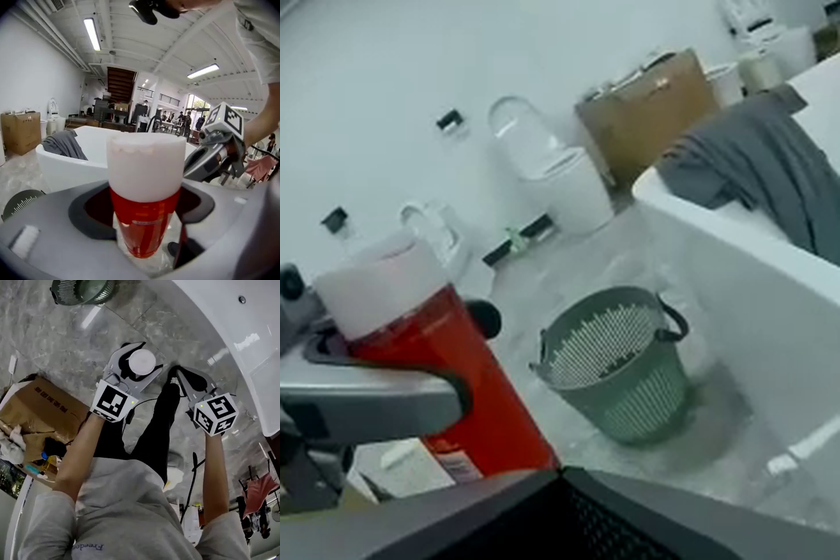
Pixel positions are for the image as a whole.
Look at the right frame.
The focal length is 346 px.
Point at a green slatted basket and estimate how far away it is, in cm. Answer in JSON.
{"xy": [610, 358], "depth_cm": 101.3}
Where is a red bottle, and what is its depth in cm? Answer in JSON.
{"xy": [483, 394], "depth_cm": 16.4}
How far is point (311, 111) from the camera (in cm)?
193.2
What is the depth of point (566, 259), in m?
2.018
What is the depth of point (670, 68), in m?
1.639
